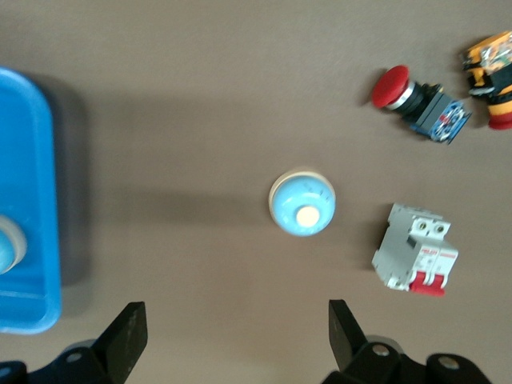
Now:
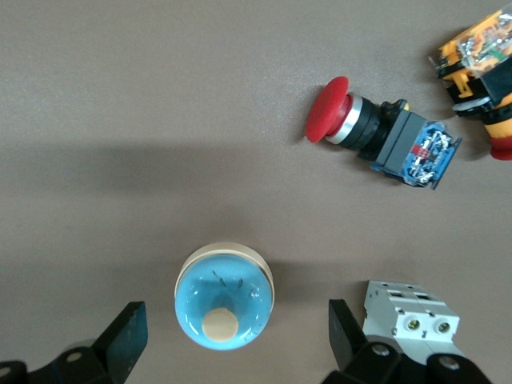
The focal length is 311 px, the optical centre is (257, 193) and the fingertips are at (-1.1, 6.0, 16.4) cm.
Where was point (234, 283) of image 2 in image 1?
[317, 192]
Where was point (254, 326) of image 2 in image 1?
[326, 220]
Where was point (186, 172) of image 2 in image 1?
[286, 119]
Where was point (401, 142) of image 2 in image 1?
[433, 112]
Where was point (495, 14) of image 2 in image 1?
[508, 33]
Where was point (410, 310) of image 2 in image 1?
[421, 218]
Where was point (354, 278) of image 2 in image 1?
[384, 200]
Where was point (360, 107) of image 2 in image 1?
[413, 87]
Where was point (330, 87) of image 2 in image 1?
[396, 72]
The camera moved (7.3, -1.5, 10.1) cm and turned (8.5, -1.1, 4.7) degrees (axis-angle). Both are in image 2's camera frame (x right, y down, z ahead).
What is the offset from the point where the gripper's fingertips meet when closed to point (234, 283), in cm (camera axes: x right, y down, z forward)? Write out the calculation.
Same point in image 1: (317, 192)
Lens distortion: small
With the camera's turn undone = (317, 192) rotated by (-8.5, 1.1, -4.7) degrees = (325, 233)
Shift in x = 325 - 234 = 91 px
Pixels from centre = 325 - 257 = 68 px
Depth = (focal length * move right - pixels from centre * move ahead) / shift = (311 * 7.3 - 68 * 10.1) / 91 = (2270.3 - 686.8) / 91 = 1583.5 / 91 = 17.4 cm
Right of the camera = (x - centre x) * depth / focal length = (234 - 257) * 17.4 / 311 = -1.3 cm
Down from the camera = (y - centre y) * depth / focal length = (283 - 193) * 17.4 / 311 = 5.0 cm
Offset = (right, down, depth) - fingertips = (-1.3, 5.0, 17.4) - (-1.1, 6.0, 16.4) = (-0.2, -1.0, 1.0) cm
Between the fingers? maybe
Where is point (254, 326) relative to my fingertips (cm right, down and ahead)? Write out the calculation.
Same point in image 1: (326, 220)
Lens distortion: small
With the camera's turn undone = (326, 220) rotated by (-8.5, 1.1, -4.7) degrees = (338, 261)
Shift in x = 338 - 254 = 84 px
Pixels from centre = 338 - 257 = 81 px
Depth = (focal length * move right - pixels from centre * move ahead) / shift = (311 * 7.3 - 81 * 10.1) / 84 = (2270.3 - 818.1) / 84 = 1452.2 / 84 = 17.3 cm
Right of the camera = (x - centre x) * depth / focal length = (254 - 257) * 17.3 / 311 = -0.2 cm
Down from the camera = (y - centre y) * depth / focal length = (326 - 193) * 17.3 / 311 = 7.4 cm
Offset = (right, down, depth) - fingertips = (-0.2, 7.4, 17.3) - (-1.1, 6.0, 16.4) = (0.9, 1.4, 0.9) cm
Between the fingers? maybe
